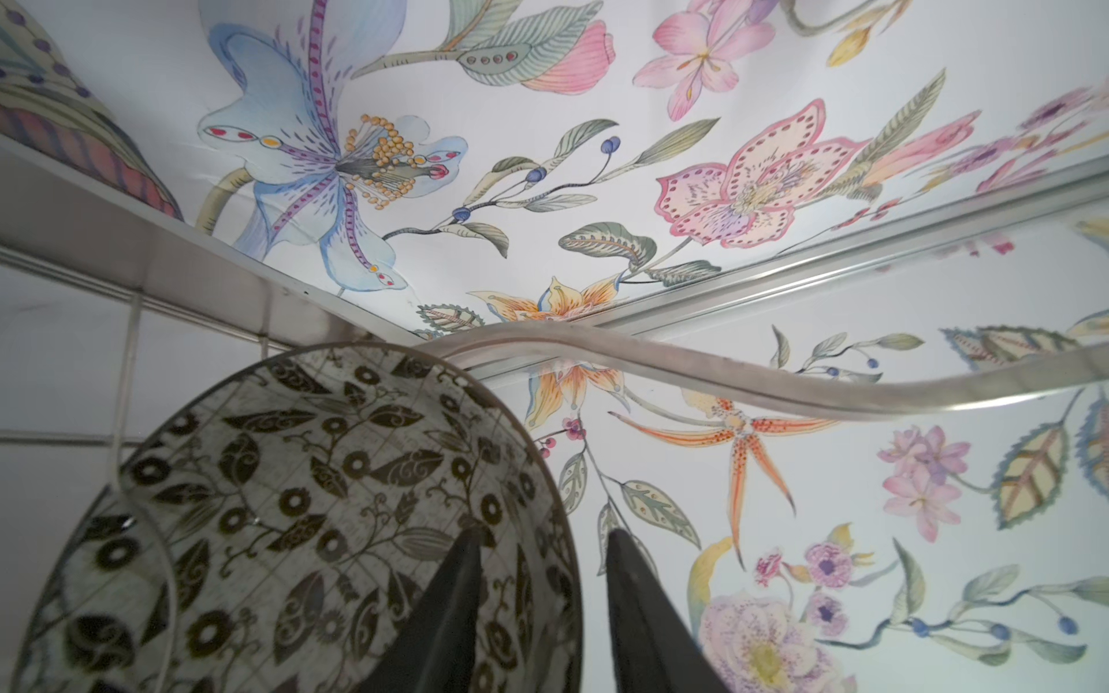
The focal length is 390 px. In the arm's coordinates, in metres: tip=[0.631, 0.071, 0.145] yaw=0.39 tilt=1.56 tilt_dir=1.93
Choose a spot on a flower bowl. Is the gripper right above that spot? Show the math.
Flower bowl: at (301, 510)
Going straight down, the gripper lands at: (535, 548)
Error right in the image ≈ -0.008 m
Error up in the image ≈ 0.027 m
Image right, in the arm's axes = (cos(yaw), sin(yaw)) = (cos(0.39), sin(0.39)) = (0.925, 0.380)
Image up, in the arm's axes = (-sin(yaw), cos(yaw)) = (-0.380, 0.925)
Move = error right · image right + error up · image up = -0.008 · (0.925, 0.380) + 0.027 · (-0.380, 0.925) = (-0.018, 0.022) m
New position = tip + move = (0.631, 0.071) + (-0.018, 0.022) = (0.613, 0.093) m
Distance to move = √((-0.018)² + 0.022²) = 0.028 m
Lined up (within 0.02 m)? 0.028 ≥ 0.02, so no
